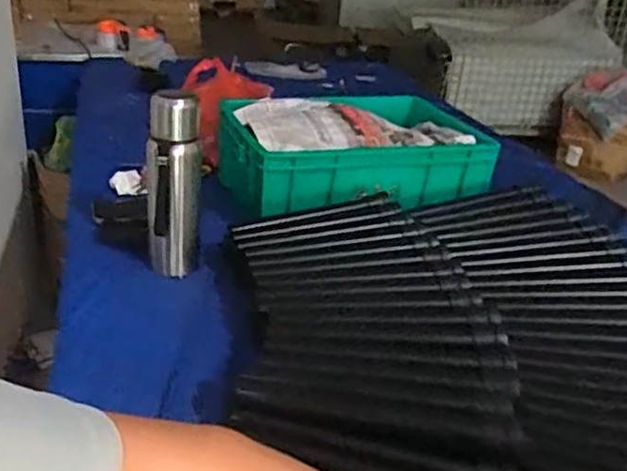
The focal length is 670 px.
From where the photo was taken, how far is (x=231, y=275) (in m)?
0.868

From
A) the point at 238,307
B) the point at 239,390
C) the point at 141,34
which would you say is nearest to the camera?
the point at 239,390

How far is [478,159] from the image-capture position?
1.095 metres

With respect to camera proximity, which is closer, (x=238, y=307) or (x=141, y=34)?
(x=238, y=307)

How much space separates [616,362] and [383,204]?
387 millimetres

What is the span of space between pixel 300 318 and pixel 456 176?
467mm

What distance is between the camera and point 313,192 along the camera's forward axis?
3.395 feet

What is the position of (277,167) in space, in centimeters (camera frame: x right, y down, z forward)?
(-5.5, -9.8, 97.9)

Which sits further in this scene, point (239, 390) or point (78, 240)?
point (78, 240)

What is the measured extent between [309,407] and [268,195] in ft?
1.519

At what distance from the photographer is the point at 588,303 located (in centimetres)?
80.7

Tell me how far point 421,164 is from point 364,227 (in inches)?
7.74

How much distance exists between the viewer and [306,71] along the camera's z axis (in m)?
2.038

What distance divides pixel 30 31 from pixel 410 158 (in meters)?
1.734

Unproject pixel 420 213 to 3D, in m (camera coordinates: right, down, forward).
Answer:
(0.147, -0.030, 0.967)

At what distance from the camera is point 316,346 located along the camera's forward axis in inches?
27.09

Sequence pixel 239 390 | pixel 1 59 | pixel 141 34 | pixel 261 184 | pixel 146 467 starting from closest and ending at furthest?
1. pixel 146 467
2. pixel 239 390
3. pixel 261 184
4. pixel 1 59
5. pixel 141 34

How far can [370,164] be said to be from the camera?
3.421ft

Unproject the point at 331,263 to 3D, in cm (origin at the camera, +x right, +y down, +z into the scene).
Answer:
(2.0, 3.6, 84.6)

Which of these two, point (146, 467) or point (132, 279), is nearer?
point (146, 467)

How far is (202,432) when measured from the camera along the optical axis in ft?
1.098

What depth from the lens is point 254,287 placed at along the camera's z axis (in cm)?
80.7

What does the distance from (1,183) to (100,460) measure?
172.6 cm
